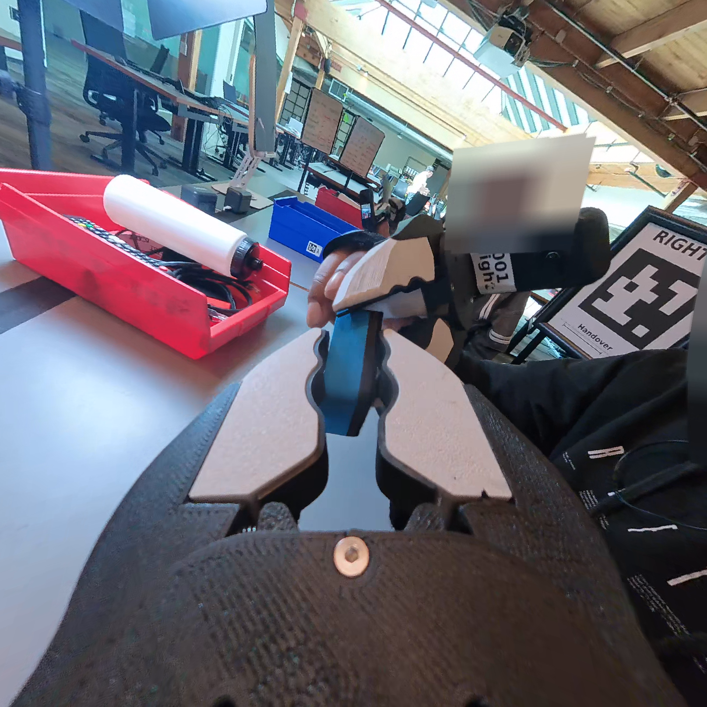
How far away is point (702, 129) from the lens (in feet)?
12.697

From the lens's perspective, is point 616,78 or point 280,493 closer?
point 280,493

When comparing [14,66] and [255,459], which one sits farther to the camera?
[14,66]

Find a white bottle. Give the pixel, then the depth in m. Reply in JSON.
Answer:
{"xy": [172, 222], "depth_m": 0.421}

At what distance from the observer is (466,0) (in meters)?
3.543

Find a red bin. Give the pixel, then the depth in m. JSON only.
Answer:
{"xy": [248, 325], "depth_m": 0.427}

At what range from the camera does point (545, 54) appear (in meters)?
3.678

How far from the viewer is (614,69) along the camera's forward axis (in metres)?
3.675

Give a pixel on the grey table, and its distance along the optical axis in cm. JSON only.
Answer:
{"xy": [76, 401], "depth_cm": 27.5}

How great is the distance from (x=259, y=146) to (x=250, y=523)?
112.7 centimetres

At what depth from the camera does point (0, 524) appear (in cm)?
19.5

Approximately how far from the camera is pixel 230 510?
6.0 cm

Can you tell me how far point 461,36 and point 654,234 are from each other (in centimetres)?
589.9

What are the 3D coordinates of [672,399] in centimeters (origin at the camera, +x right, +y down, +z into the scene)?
(33.5, 4.8, 31.2)

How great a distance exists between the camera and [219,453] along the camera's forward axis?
71mm

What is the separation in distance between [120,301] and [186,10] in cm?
41.3

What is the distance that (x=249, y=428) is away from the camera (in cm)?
7.8

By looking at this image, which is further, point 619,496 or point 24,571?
point 619,496

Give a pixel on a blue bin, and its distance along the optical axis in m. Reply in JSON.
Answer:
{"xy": [302, 225], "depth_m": 0.797}

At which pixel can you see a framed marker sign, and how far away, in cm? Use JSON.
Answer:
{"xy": [631, 298], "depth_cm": 61.4}

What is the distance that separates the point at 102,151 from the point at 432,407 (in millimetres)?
3853

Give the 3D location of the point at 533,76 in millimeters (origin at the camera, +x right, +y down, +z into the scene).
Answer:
(2721, -4189, 4478)
